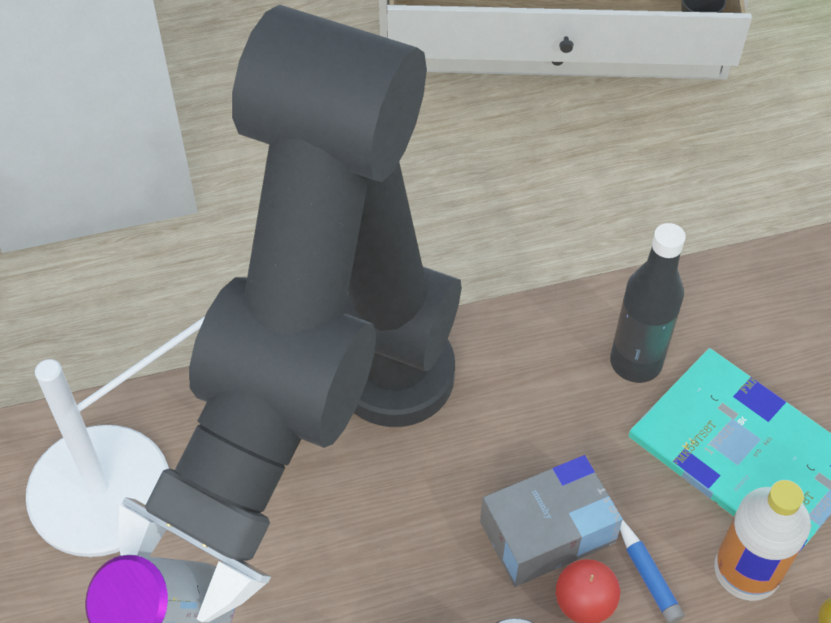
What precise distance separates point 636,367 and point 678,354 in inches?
2.87

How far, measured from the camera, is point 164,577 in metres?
0.946

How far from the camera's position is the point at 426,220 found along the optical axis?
255.8cm

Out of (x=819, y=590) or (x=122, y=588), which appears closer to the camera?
(x=122, y=588)

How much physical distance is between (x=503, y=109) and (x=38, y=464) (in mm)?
1554

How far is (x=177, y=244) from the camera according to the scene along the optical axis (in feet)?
8.277

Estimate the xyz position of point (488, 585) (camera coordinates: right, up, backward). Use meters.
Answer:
(0.074, -0.278, -1.342)

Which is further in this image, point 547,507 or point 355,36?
point 547,507

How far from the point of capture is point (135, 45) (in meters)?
2.179

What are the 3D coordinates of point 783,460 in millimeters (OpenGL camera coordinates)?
(391, -158, -1408)

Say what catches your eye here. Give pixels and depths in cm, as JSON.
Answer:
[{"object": "box", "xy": [549, 520], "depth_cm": 131.8}]

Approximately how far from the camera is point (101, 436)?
4.662 feet

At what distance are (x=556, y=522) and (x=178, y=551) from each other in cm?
38.8

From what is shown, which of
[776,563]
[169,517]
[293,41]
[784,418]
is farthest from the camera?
[784,418]

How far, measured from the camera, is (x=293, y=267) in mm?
960

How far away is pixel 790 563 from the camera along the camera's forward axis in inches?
50.13

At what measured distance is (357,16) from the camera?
2.873 m

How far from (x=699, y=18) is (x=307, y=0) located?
2.917 ft
